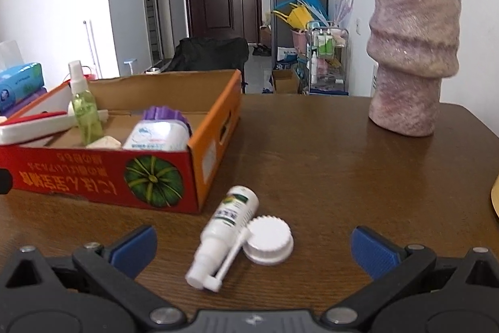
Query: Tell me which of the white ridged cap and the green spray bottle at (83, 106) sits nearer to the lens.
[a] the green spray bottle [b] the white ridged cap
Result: b
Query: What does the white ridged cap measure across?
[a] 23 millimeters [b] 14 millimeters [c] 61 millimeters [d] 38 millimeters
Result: d
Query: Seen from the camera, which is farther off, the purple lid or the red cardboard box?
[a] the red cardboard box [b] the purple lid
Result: b
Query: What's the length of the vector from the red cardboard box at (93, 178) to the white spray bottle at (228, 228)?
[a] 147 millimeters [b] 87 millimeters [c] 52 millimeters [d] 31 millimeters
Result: a
